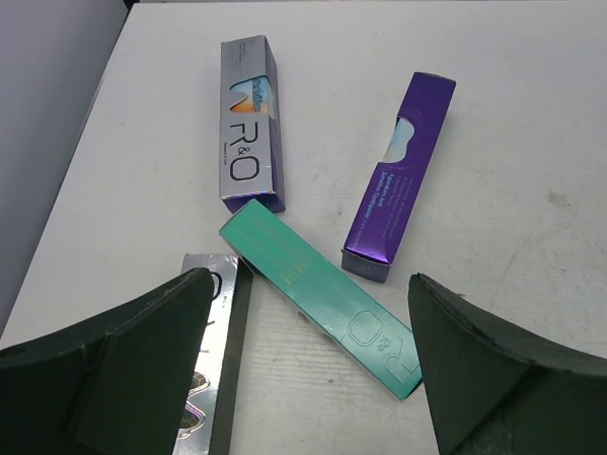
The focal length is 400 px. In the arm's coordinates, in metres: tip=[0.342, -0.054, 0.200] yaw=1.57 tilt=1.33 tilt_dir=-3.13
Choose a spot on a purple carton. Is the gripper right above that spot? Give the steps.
Purple carton: pixel (381, 218)
Where the gripper would land: (335, 357)
Offset right in the image ≈ 0.038 m
Offset up in the image ≈ 0.096 m
Image right, in the arm's axes = (cos(yaw), sin(yaw)) = (cos(1.57), sin(1.57)) = (0.001, 1.000)
Image up, in the arm's axes = (-sin(yaw), cos(yaw)) = (-1.000, 0.001)
Move = offset right × image right + offset up × image up = 0.038 × (0.001, 1.000) + 0.096 × (-1.000, 0.001) = (-0.096, 0.038) m
Target = tip + move = (0.342, -0.054) + (-0.096, 0.038) = (0.246, -0.016) m
Length of the move = √((-0.096)² + 0.038²) = 0.103 m
Lined up (within 0.02 m)? 0.103 ≥ 0.02, so no
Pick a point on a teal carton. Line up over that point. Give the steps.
Teal carton: pixel (327, 296)
Where the gripper would land: (335, 357)
Offset right in the image ≈ -0.003 m
Offset up in the image ≈ 0.035 m
Image right, in the arm's axes = (cos(yaw), sin(yaw)) = (cos(1.57), sin(1.57)) = (0.001, 1.000)
Image up, in the arm's axes = (-sin(yaw), cos(yaw)) = (-1.000, 0.001)
Move = offset right × image right + offset up × image up = -0.003 × (0.001, 1.000) + 0.035 × (-1.000, 0.001) = (-0.035, -0.003) m
Target = tip + move = (0.342, -0.054) + (-0.035, -0.003) = (0.307, -0.057) m
Length of the move = √((-0.035)² + (-0.003)²) = 0.035 m
Lined up before moving (within 0.02 m)? 0.035 ≥ 0.02, so no
